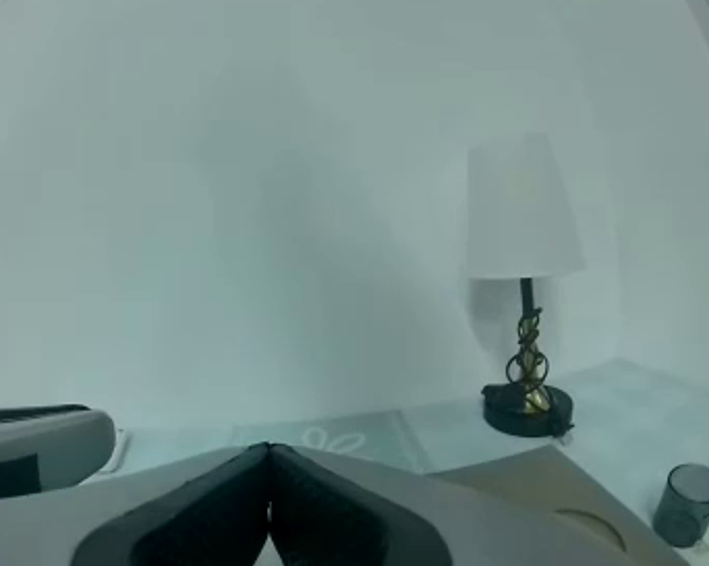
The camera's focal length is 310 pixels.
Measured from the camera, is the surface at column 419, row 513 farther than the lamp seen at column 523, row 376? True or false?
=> False
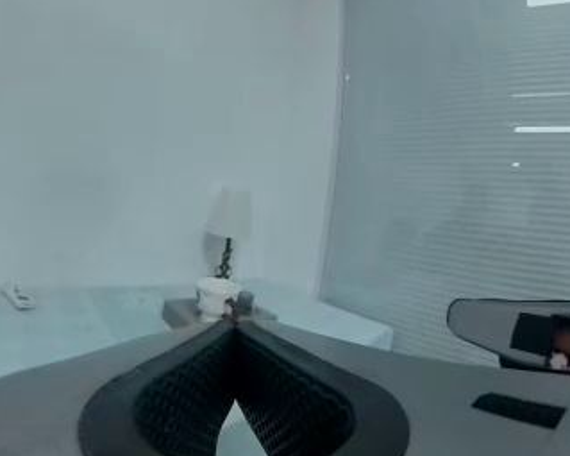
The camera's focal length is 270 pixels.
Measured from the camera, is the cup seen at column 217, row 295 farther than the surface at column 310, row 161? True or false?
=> False
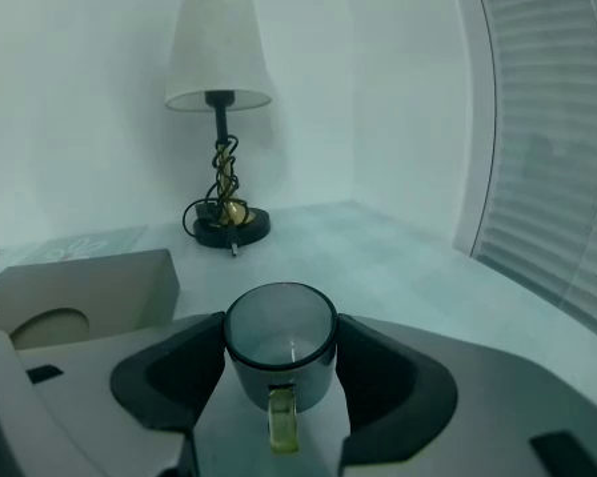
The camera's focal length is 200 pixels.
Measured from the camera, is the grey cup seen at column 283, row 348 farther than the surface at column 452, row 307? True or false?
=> False
